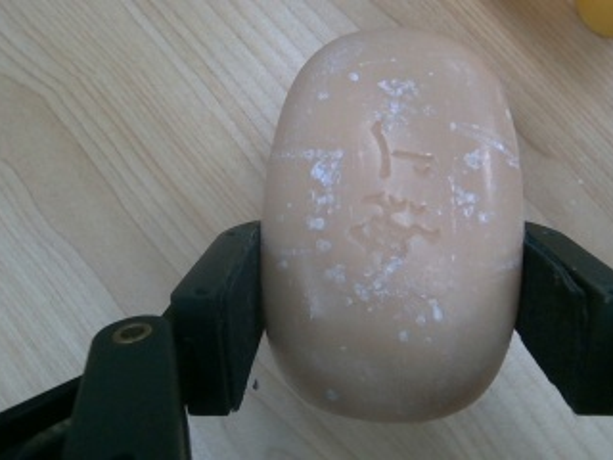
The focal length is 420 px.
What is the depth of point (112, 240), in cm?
13.4
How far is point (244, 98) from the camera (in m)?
0.142
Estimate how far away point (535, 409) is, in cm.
12.7
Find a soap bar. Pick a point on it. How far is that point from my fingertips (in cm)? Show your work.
Where the fingertips would meet: at (386, 261), depth ≈ 11.2 cm
Soap bar: at (391, 221), depth ≈ 7.4 cm
Forward = object depth − fingertip depth = 7.4 − 11.2 = -3.8 cm
Right of the fingertips ≈ -0.2 cm
Down from the fingertips ≈ -1.0 cm
Total distance = √(forward² + right² + down²) = √((-3.8)² + (-0.2)² + (-1.0)²) = 3.9 cm
